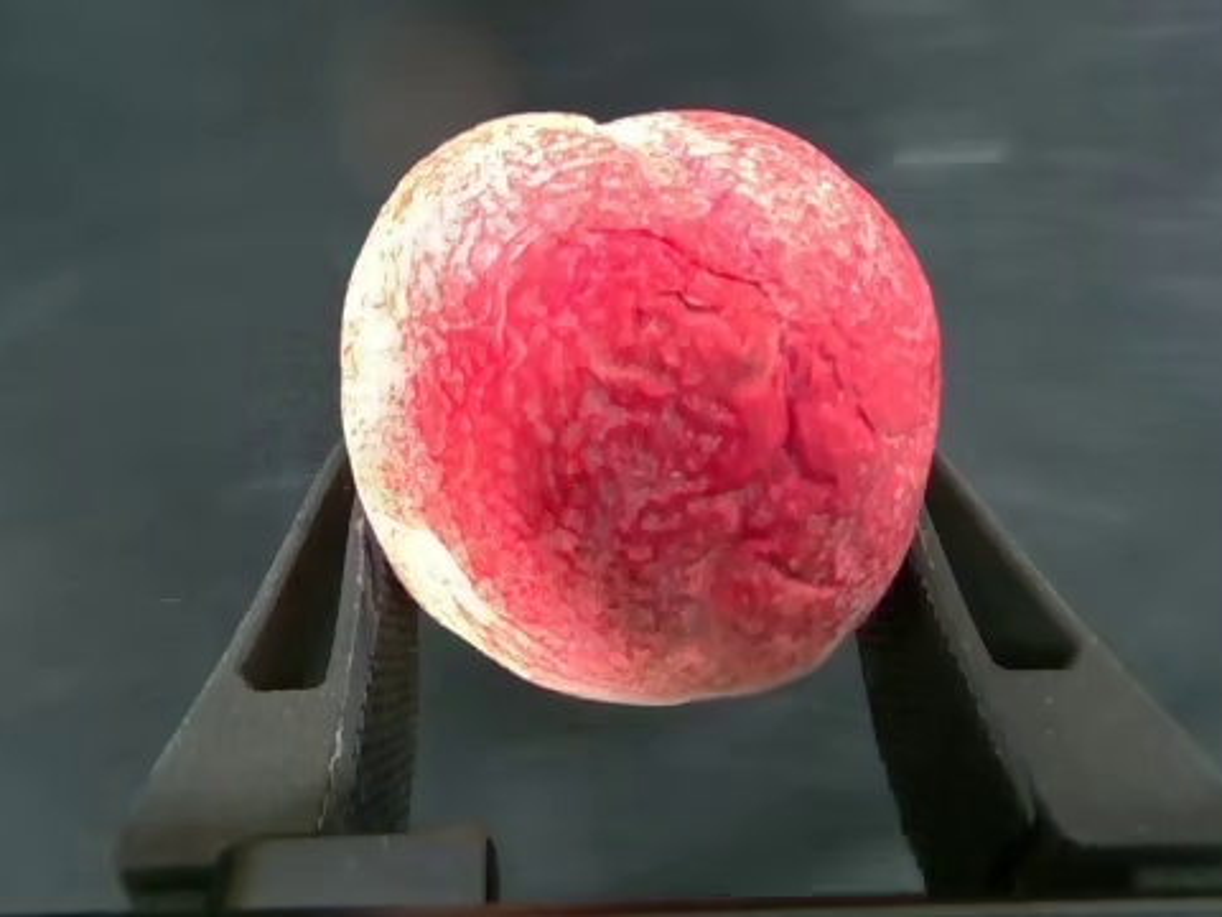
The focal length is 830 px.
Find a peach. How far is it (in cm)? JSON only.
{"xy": [645, 332], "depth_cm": 6.5}
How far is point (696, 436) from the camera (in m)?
0.065
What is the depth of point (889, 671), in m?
0.092
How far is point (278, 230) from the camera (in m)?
0.168
